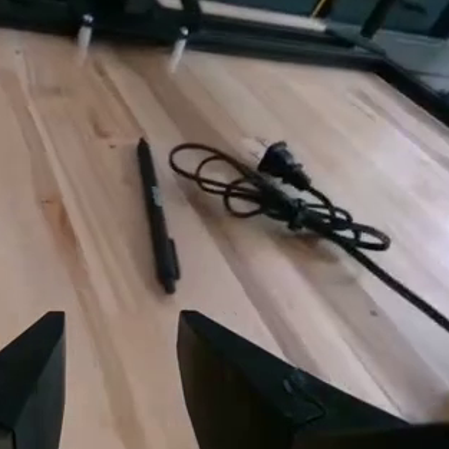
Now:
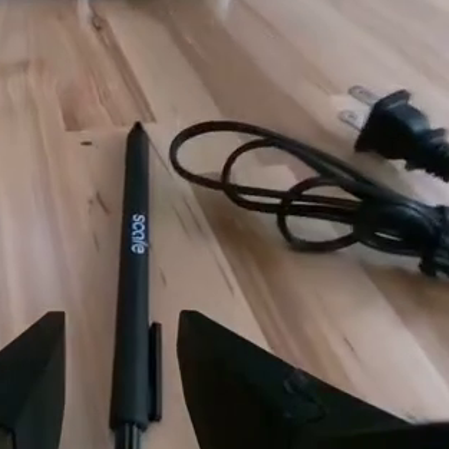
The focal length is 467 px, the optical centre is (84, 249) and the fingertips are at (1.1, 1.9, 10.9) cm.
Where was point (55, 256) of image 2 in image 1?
[110, 204]
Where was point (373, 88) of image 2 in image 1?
[268, 138]
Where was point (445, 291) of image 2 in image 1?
[298, 242]
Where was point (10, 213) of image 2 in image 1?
[78, 179]
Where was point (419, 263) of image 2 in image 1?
[287, 225]
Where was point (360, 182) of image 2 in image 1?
[261, 182]
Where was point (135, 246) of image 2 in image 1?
[155, 201]
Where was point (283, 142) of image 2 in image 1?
[227, 158]
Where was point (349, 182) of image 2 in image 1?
[256, 182]
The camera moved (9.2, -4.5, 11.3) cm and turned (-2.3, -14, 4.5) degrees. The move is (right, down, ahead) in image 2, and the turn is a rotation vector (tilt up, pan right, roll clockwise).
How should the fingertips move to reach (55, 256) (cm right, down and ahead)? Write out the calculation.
In image 1: (110, 204)
Lens distortion: small
Without the rotation = (110, 204) rotated by (2.3, 14, -4.5) degrees = (224, 176)
Parallax in x = 224 - 55 = 169 px
Pixels from centre = 224 - 84 = 140 px
Depth = (focal length * move right - pixels from centre * move ahead) / parallax = (467 * 9.2 - 140 * 11.3) / 169 = (4296.4 - 1582) / 169 = 2714.4 / 169 = 16.1 cm
Right of the camera = (x - centre x) * depth / focal length = (55 - 84) * 16.1 / 467 = -1.0 cm
Down from the camera = (y - centre y) * depth / focal length = (256 - 249) * 16.1 / 467 = 0.2 cm
Offset = (right, down, depth) - fingertips = (-1.0, 0.2, 16.1) - (1.1, 1.9, 10.9) = (-2.1, -1.7, 5.2) cm
Is that point where the fingertips would close? no
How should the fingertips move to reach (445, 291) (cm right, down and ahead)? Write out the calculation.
In image 1: (298, 242)
Lens distortion: small
Without the rotation = (298, 242) rotated by (2.3, 14, -4.5) degrees = (455, 196)
Parallax in y = 196 - 291 = -95 px
Pixels from centre = 196 - 249 = -53 px
Depth = (focal length * move down - pixels from centre * move ahead) / parallax = (467 * (-4.5) - (-53) * 11.3) / (-95) = (-2101.5 - (-598.9)) / (-95) = -1502.6 / (-95) = 15.8 cm
Right of the camera ≈ 12.4 cm
Down from the camera ≈ 1.4 cm
Offset = (right, down, depth) - fingertips = (12.4, 1.4, 15.8) - (1.1, 1.9, 10.9) = (11.3, -0.5, 4.9) cm
Is that point where the fingertips would close? no
